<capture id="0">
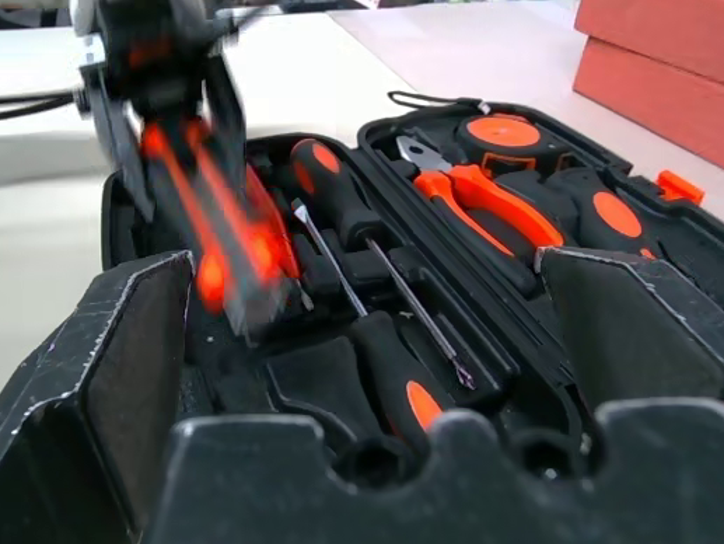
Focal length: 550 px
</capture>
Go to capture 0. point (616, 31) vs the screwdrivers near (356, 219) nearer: The screwdrivers near (356, 219)
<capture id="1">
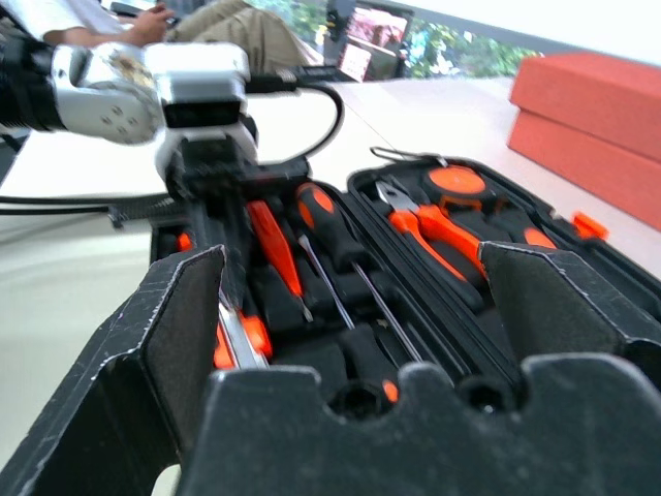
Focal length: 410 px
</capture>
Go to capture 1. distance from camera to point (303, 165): 0.290 meters
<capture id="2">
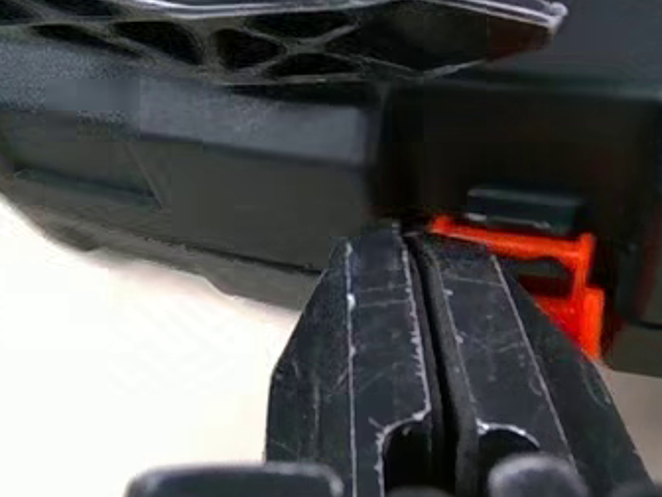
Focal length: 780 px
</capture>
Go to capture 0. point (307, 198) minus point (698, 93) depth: -0.118 meters
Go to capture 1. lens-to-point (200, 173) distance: 0.223 meters
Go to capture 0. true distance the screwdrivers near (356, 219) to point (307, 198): 0.037 meters
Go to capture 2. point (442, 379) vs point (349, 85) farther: Point (349, 85)
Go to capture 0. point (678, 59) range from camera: 0.420 meters
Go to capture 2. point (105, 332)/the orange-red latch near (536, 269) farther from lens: Point (105, 332)
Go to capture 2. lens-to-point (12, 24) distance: 0.120 meters
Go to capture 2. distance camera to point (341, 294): 0.079 meters
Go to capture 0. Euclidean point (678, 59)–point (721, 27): 0.035 meters
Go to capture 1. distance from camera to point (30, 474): 0.048 meters
